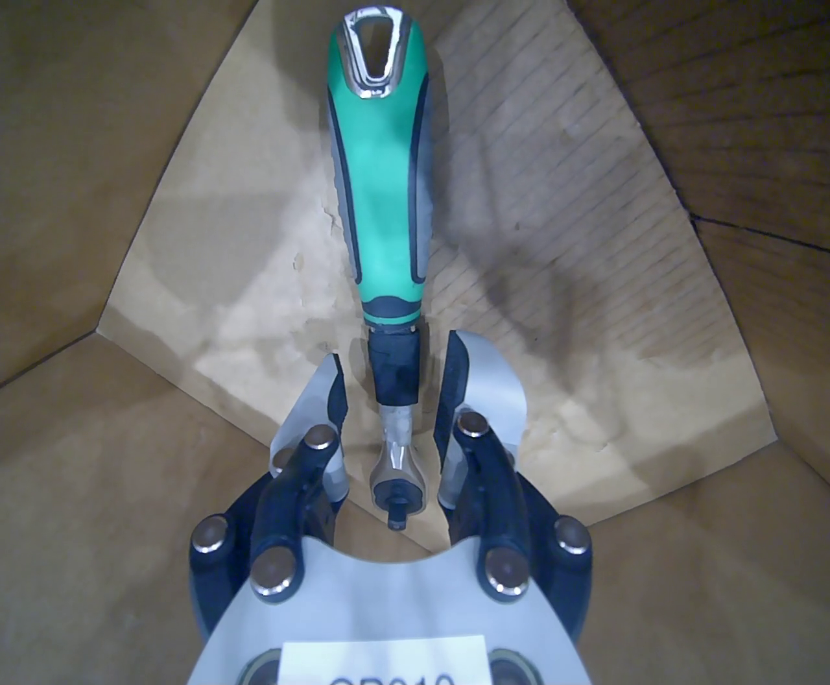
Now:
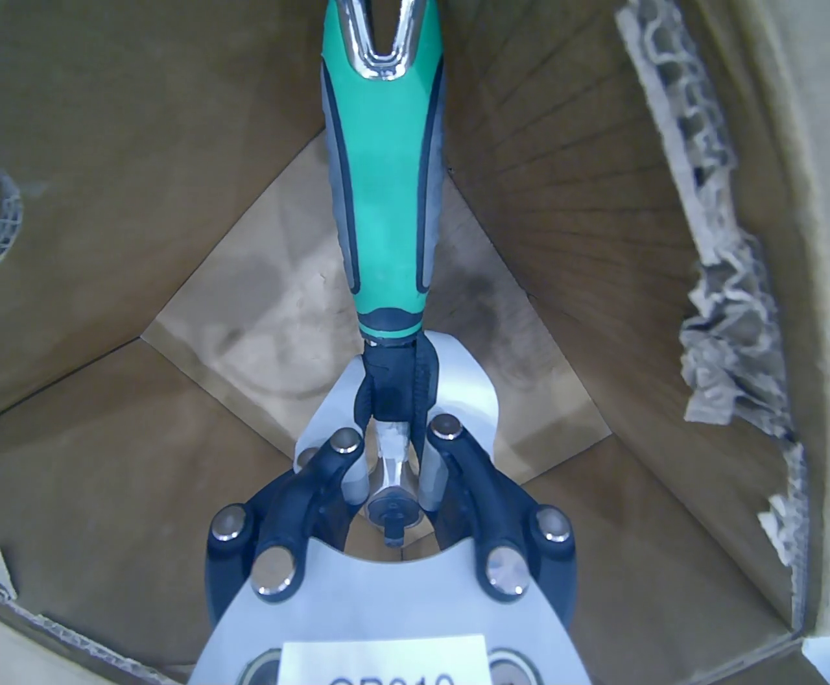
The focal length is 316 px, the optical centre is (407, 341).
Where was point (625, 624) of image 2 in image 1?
out of view
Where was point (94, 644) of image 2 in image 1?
out of view
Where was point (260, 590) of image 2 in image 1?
on the gripper
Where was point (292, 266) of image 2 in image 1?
[285, 198]
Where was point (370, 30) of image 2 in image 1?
moved
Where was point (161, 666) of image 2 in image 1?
out of view
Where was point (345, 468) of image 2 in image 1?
on the gripper
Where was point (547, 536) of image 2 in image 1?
on the gripper
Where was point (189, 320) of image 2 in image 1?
[150, 300]
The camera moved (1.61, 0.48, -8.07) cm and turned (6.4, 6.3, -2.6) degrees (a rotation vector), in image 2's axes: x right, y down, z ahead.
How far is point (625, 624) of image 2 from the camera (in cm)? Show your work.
Match in image 1: out of view, so can't triangulate
Estimated depth ~ 15.8 cm
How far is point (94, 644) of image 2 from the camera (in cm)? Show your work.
Match in image 1: out of view, so can't triangulate
Estimated depth ~ 10.8 cm
